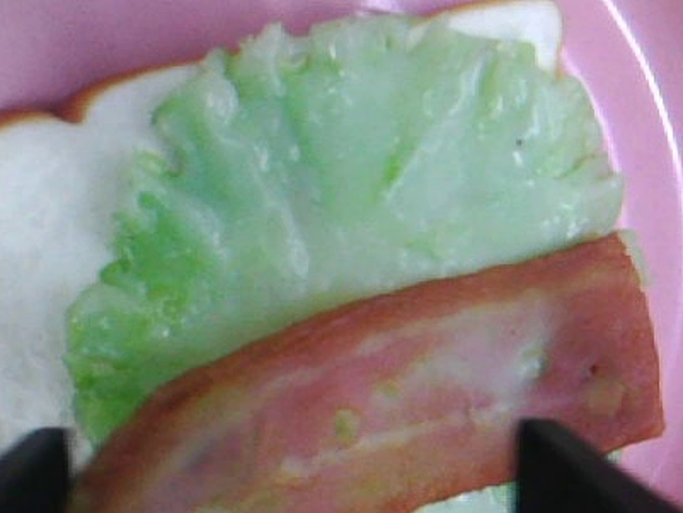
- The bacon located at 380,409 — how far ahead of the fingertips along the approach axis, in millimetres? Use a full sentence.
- Along the tool axis, the bacon located at 380,409 sits beyond the tool tip by 26mm.
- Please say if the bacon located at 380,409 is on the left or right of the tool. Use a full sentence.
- To reach the bacon located at 380,409, the hand has to go right.
